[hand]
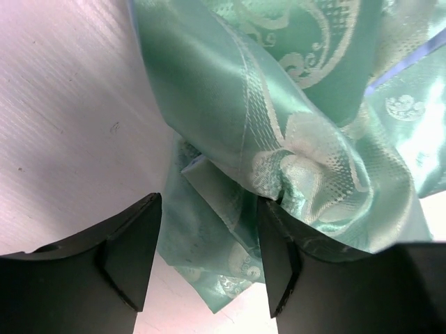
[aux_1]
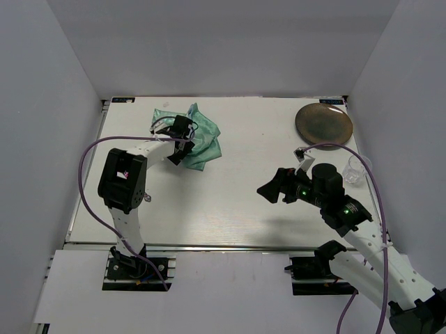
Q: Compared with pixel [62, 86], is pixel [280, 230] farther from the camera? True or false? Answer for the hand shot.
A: false
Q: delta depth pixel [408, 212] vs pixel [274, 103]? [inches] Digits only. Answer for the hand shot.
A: 2.4
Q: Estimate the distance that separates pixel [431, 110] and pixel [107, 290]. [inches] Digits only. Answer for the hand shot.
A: 8.6
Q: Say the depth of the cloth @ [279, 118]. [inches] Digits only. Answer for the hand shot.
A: 3.8
